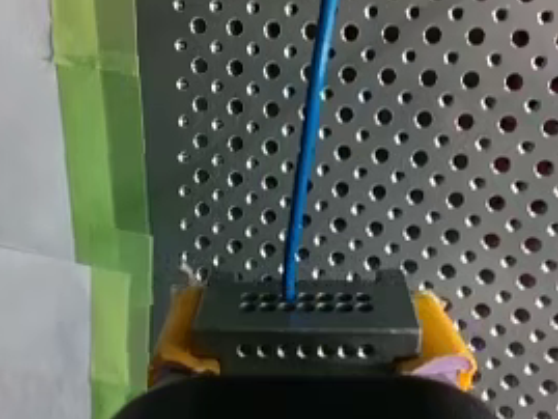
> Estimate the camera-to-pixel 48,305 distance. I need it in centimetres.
41.3 cm, roughly.
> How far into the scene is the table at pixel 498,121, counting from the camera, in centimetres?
The camera is 30.6 cm from the table at pixel 498,121.
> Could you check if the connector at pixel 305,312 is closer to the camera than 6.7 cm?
No.
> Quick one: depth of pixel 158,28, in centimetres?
It's roughly 33.6 cm from the lens.
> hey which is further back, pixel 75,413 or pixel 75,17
Pixel 75,413, I'd say.
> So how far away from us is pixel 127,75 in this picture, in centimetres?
About 34.8 cm.
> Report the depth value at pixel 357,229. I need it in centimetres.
Somewhere near 34.0 cm.
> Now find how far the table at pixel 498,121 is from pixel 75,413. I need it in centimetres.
It's about 33.5 cm.
